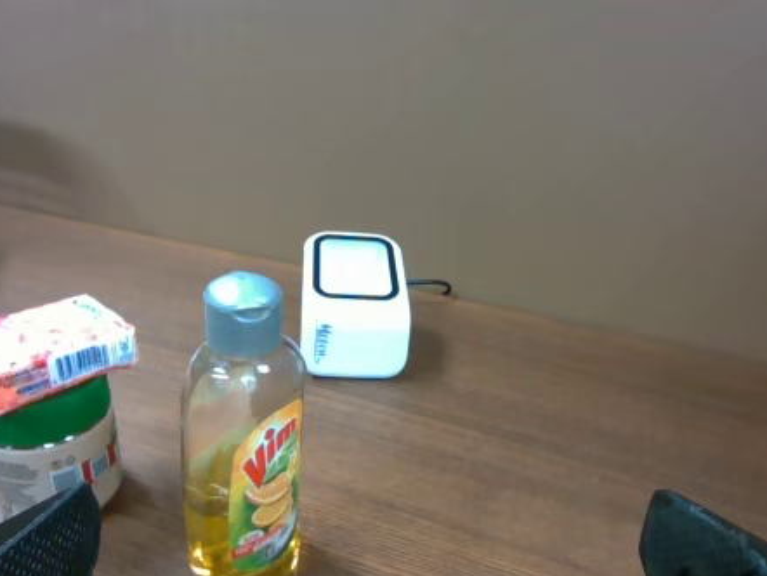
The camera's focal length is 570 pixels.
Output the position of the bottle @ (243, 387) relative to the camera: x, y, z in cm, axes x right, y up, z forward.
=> (-5.2, -3.1, 22.9)
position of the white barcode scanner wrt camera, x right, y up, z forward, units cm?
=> (-1.3, -2.0, 45.5)
